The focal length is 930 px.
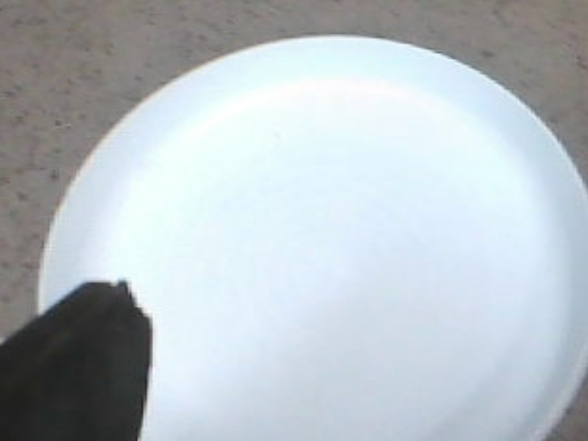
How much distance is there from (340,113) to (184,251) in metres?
0.079

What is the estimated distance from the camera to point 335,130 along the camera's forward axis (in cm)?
35.5

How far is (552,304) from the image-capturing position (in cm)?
31.0

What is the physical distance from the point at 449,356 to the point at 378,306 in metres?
0.029

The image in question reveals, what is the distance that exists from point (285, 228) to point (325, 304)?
0.108ft

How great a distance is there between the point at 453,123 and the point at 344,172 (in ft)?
0.149

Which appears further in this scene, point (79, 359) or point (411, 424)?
point (411, 424)

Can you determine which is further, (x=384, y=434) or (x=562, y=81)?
(x=562, y=81)

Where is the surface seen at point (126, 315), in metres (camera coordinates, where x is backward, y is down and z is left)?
(-0.113, 0.011, 0.019)

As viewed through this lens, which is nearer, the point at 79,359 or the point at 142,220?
the point at 79,359

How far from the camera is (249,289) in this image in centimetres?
32.8

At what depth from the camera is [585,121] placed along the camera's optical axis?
13.87 inches

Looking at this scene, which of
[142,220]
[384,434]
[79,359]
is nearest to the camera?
[79,359]

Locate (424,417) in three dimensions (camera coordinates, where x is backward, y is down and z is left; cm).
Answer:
(-30.2, 6.2, -4.2)

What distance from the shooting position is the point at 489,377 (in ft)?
1.000

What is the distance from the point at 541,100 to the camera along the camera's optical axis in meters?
0.358

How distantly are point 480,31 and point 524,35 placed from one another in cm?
1.8

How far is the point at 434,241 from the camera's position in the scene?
1.082 feet

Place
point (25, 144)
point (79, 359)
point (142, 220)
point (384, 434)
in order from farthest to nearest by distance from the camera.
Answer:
point (25, 144) > point (142, 220) > point (384, 434) > point (79, 359)

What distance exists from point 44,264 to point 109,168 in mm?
41

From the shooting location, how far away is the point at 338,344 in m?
0.316

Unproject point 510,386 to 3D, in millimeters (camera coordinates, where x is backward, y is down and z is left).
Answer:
(-301, 53, -69)

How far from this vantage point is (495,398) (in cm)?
30.0
